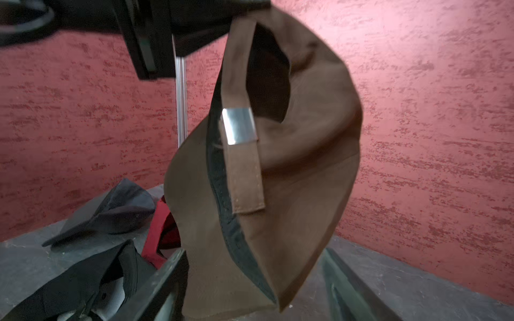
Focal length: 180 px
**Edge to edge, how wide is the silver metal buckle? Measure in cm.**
I'd estimate 1.9 centimeters.

